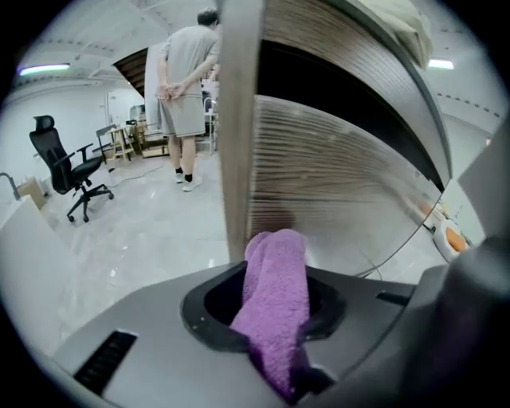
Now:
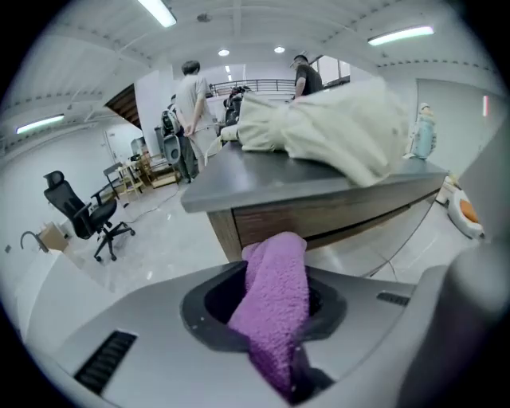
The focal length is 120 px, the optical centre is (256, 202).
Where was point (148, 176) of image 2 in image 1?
[140, 145]
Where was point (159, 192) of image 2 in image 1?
[148, 162]
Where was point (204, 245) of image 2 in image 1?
[183, 220]
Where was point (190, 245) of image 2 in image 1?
[168, 218]
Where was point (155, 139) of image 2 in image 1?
[156, 107]
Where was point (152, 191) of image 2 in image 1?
[141, 161]
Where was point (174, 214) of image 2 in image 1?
[157, 185]
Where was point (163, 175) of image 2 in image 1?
[156, 146]
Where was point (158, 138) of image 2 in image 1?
[159, 107]
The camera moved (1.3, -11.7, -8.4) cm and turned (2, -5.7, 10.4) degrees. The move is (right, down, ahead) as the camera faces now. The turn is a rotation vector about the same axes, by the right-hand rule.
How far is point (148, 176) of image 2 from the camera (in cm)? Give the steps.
Same point in image 1: (140, 145)
Lens distortion: too large to triangulate
Depth by eye ~ 222.8 cm
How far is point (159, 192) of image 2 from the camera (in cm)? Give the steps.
Same point in image 1: (148, 162)
Lens distortion: too large to triangulate
Depth by eye ~ 200.4 cm
